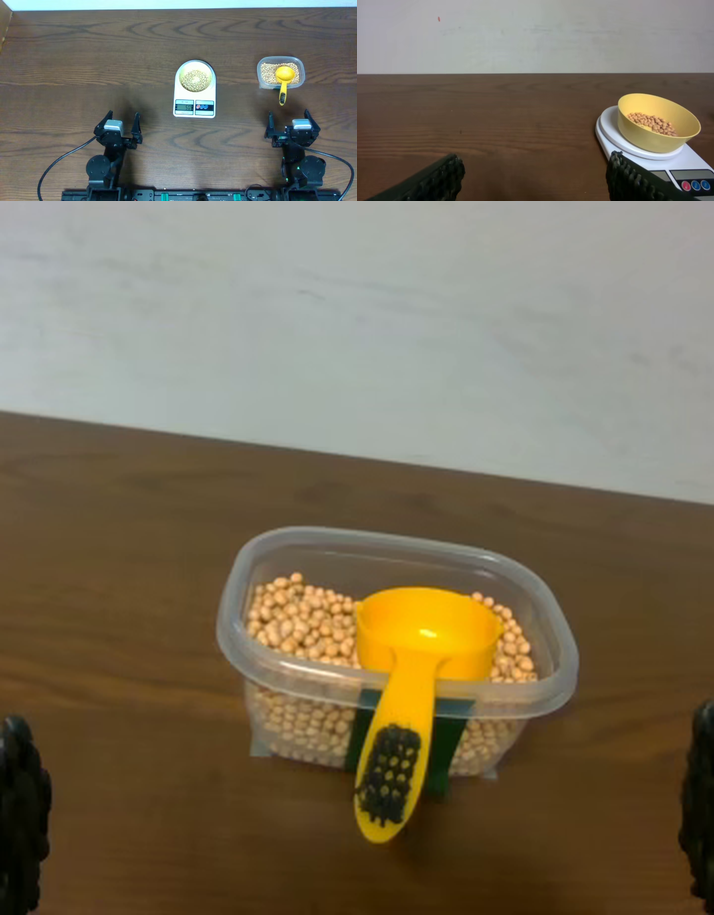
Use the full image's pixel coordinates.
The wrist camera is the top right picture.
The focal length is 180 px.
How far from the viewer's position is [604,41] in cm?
59.1

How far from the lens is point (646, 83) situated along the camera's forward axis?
0.59 m

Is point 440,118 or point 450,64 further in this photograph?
point 450,64

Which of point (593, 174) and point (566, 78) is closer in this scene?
point (593, 174)

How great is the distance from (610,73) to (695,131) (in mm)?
402

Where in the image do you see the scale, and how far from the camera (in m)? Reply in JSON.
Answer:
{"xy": [619, 141], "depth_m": 0.300}

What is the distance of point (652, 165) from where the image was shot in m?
0.28

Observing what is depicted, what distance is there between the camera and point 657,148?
271 mm

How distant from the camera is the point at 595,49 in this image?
602mm

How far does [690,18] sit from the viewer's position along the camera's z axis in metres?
0.59

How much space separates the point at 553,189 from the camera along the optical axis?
258 millimetres

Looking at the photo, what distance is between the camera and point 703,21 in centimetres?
59.7

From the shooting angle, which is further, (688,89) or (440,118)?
(688,89)

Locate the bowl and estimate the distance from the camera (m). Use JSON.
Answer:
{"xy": [659, 121], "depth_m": 0.327}

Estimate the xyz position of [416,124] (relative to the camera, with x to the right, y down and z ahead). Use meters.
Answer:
(-0.245, 0.047, 0.365)

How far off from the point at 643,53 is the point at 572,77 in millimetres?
272

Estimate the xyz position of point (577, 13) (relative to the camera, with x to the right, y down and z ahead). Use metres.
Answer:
(0.122, -0.262, 0.539)

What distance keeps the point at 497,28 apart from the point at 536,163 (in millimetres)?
413

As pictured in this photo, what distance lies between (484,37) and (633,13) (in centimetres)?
46.4
